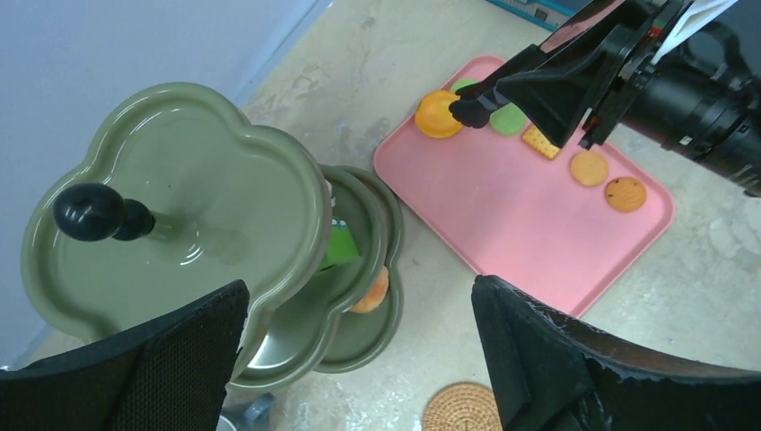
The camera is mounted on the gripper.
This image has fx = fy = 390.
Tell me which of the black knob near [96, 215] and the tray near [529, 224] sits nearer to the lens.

The black knob.

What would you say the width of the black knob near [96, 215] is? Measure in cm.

2.5 cm.

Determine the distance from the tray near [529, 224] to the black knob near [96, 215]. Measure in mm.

414 mm.

